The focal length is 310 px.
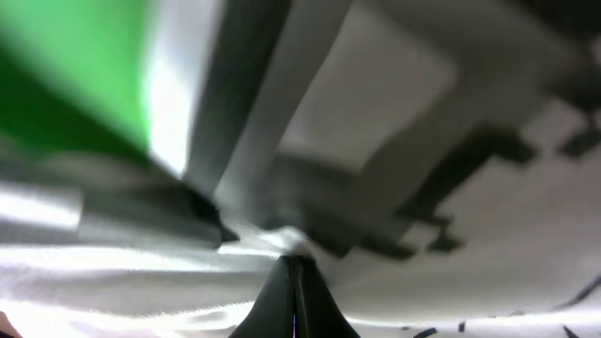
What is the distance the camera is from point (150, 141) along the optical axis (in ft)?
0.23

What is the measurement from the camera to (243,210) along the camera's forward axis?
8.0 cm

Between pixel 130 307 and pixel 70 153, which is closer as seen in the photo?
pixel 70 153

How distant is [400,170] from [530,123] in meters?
0.02

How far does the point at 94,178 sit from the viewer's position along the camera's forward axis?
0.08 metres

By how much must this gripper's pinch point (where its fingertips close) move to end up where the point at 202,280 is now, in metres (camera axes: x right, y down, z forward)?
(-0.031, 0.002, 0.005)

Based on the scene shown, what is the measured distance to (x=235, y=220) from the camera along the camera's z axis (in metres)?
0.08

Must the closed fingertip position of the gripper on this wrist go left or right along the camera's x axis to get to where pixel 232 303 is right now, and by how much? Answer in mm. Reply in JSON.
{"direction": "left", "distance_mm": 21}

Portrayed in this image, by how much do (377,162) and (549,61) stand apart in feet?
0.10

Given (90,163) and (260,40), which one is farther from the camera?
(90,163)

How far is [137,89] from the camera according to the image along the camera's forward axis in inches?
2.44

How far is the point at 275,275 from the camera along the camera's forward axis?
7.8 cm

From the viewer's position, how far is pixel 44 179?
0.08 m

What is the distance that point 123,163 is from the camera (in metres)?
0.07

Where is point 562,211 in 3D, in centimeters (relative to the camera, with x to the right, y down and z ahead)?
(5.7, 0.9, 6.5)

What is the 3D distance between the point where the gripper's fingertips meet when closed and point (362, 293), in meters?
0.02

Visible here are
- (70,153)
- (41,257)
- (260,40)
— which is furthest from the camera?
(41,257)

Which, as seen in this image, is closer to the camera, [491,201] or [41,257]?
[491,201]

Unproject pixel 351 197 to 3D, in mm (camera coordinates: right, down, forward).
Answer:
(12, 7, 69)

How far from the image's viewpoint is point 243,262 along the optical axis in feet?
0.31

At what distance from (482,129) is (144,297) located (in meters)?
0.11

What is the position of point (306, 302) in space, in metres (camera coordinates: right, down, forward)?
(0.002, 0.029, 0.065)

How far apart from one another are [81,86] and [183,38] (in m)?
0.03

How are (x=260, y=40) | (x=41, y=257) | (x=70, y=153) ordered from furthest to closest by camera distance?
(x=41, y=257), (x=70, y=153), (x=260, y=40)

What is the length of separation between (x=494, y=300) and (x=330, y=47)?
0.09 metres
